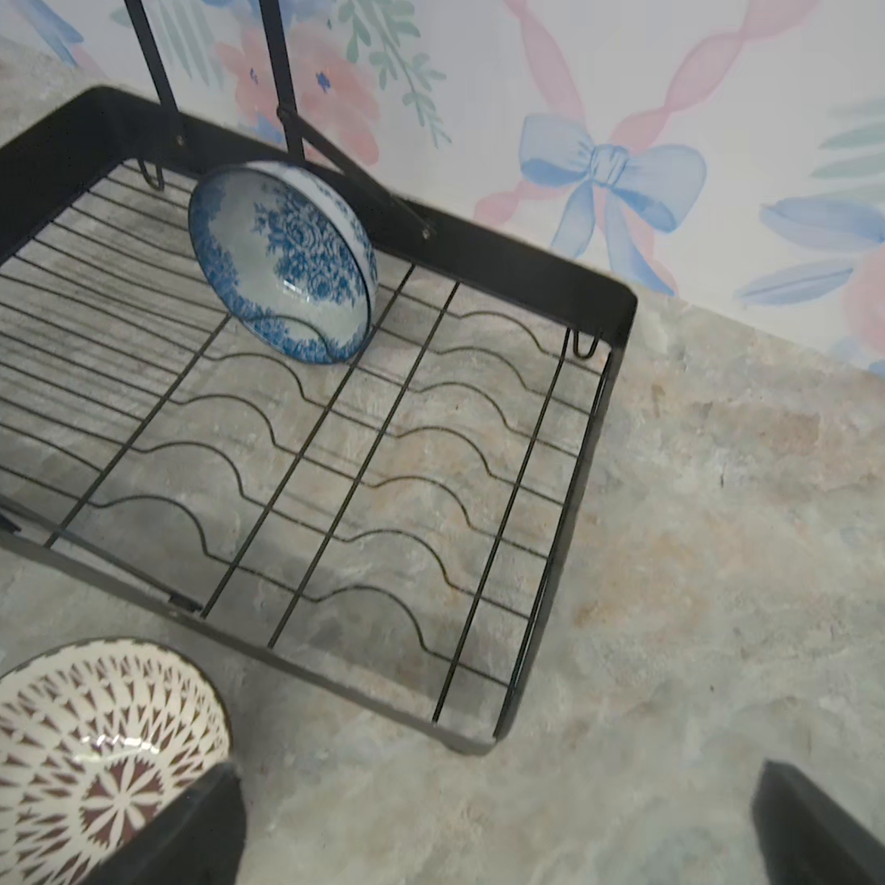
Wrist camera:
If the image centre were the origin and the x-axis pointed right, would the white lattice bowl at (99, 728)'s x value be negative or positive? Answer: negative
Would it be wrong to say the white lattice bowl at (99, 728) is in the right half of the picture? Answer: yes
